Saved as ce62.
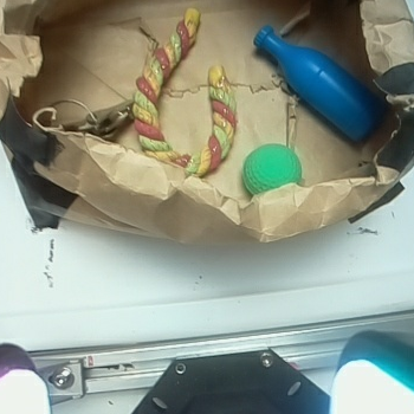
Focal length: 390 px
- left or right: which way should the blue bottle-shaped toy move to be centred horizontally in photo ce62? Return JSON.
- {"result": "left"}
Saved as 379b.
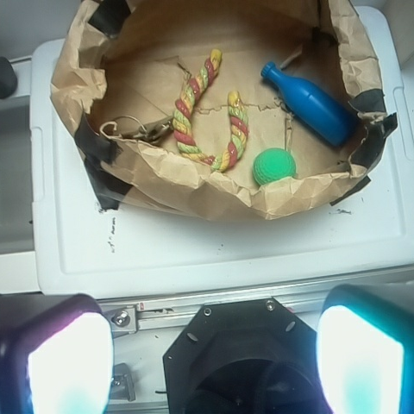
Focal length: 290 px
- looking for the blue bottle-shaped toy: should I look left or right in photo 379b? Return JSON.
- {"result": "right"}
